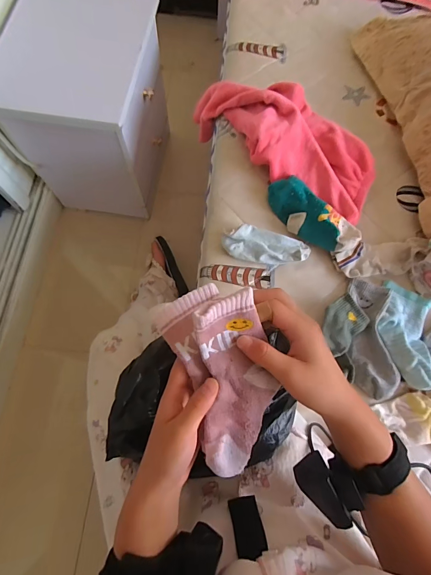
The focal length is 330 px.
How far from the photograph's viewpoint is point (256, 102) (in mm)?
705

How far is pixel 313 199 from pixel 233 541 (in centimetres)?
55.5

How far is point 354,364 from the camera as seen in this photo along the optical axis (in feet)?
1.90

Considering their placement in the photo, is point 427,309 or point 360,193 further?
point 360,193

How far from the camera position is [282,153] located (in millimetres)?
670

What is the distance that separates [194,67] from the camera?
4.551 feet

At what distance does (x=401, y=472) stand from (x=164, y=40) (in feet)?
5.15

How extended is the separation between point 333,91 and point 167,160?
0.90 m

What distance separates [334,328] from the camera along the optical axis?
58.0cm

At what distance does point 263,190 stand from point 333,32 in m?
0.53

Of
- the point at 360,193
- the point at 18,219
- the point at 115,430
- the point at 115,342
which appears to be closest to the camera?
the point at 115,430

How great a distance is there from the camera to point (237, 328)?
29.3 centimetres

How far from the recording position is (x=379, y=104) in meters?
0.79

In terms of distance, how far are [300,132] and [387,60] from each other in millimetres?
304

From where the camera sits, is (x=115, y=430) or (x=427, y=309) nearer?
(x=115, y=430)

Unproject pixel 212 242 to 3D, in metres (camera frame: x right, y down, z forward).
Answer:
(-0.006, -0.090, 0.652)

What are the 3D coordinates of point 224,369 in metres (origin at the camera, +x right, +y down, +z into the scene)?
(0.008, 0.074, 0.295)

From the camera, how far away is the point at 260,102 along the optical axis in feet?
2.30

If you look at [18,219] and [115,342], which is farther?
[18,219]

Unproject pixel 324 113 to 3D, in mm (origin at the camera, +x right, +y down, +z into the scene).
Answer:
(260, -413, 779)

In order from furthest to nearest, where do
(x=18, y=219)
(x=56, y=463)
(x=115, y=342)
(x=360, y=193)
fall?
1. (x=56, y=463)
2. (x=18, y=219)
3. (x=360, y=193)
4. (x=115, y=342)

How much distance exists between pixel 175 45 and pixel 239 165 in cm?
97.1

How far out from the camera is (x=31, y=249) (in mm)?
997
